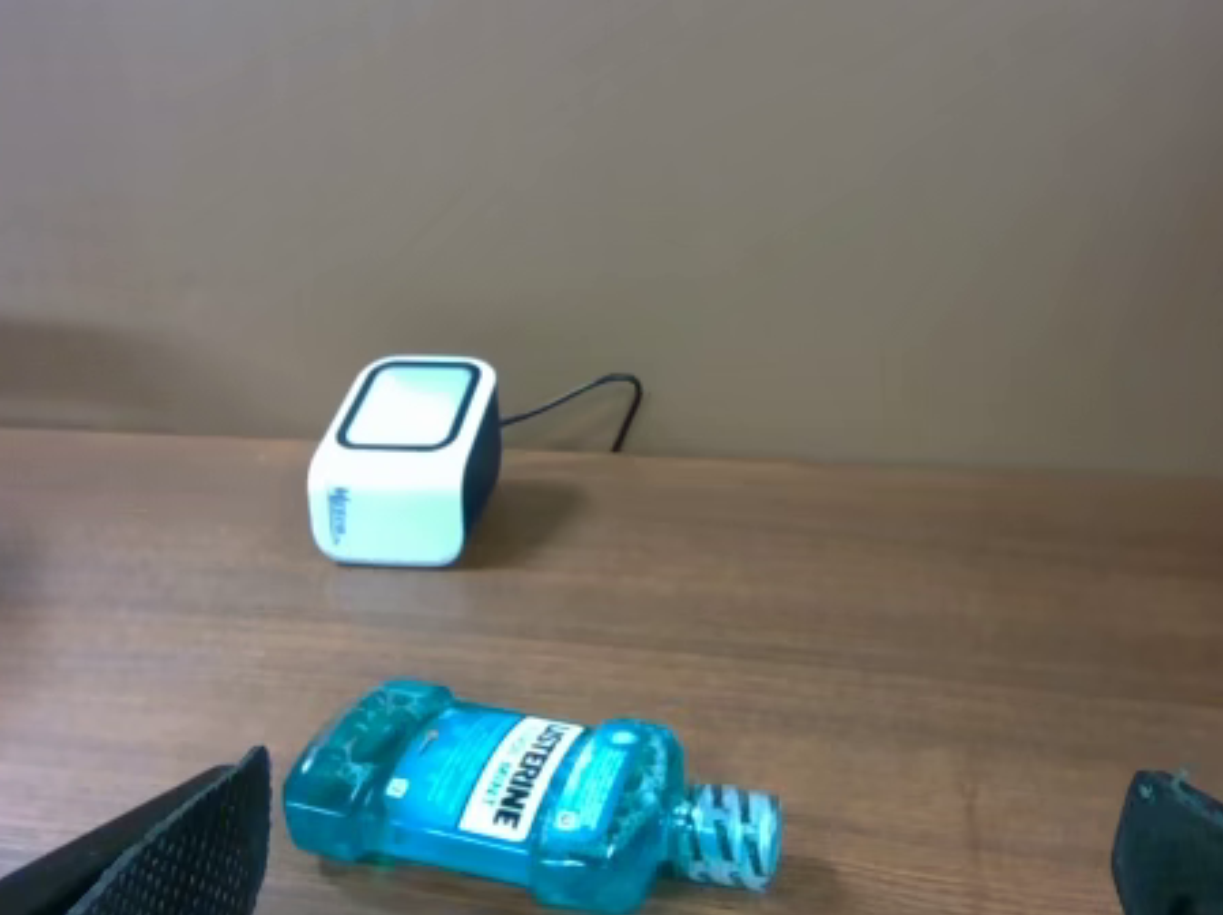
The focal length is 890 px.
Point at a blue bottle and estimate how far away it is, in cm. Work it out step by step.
Location: (546, 804)
Edge pixels: (298, 760), (781, 845)
Span in the image = sqrt((781 - 298)^2 + (845 - 760)^2) = 490 px
Real span ≈ 16.5 cm
Distance = focal length * real span / span in the image = 890 * 16.5 / 490 = 30.0 cm
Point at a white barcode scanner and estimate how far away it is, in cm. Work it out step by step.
Location: (407, 461)
Edge pixels: (311, 461), (499, 461)
Span in the image = 499 - 311 = 188 px
Real span ≈ 10.5 cm
Distance = focal length * real span / span in the image = 890 * 10.5 / 188 = 49.7 cm
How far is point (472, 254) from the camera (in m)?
0.592
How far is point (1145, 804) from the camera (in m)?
0.089
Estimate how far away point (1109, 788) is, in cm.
34.5
